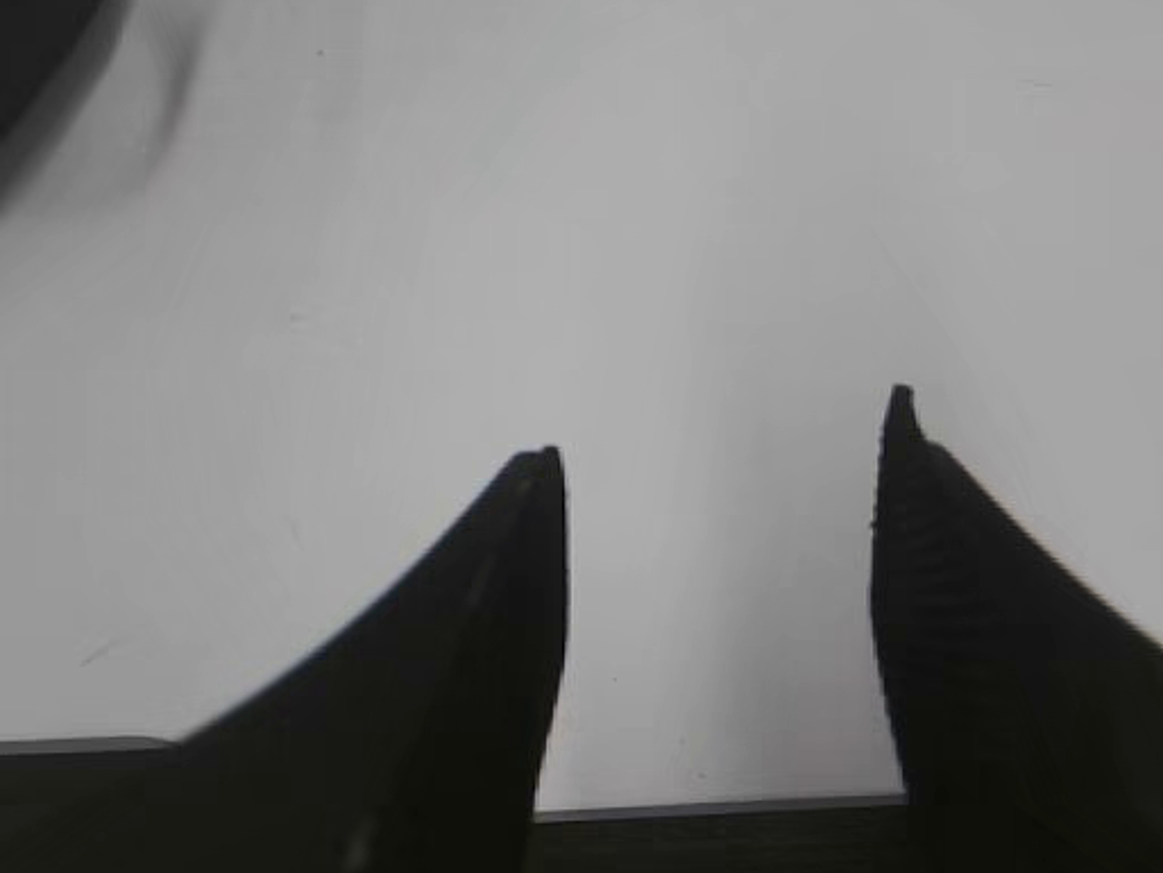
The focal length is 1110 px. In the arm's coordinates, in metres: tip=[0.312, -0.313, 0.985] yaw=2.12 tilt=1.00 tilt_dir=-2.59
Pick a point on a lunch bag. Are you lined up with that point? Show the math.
Lunch bag: pixel (37, 5)
Going straight down, the gripper lands at: (722, 819)
Offset right in the picture ≈ -0.265 m
Offset up in the picture ≈ 0.298 m
Picture right, in the arm's axes = (cos(yaw), sin(yaw)) = (cos(2.12), sin(2.12)) = (-0.522, 0.853)
Picture up, in the arm's axes = (-sin(yaw), cos(yaw)) = (-0.853, -0.522)
Move = offset right · picture right + offset up · picture up = -0.265 · (-0.522, 0.853) + 0.298 · (-0.853, -0.522) = (-0.116, -0.382) m
Goal = tip + move = (0.312, -0.313) + (-0.116, -0.382) = (0.196, -0.695) m
Length of the move = √((-0.116)² + (-0.382)²) = 0.399 m
Lined up (within 0.02 m)? 0.399 ≥ 0.02, so no
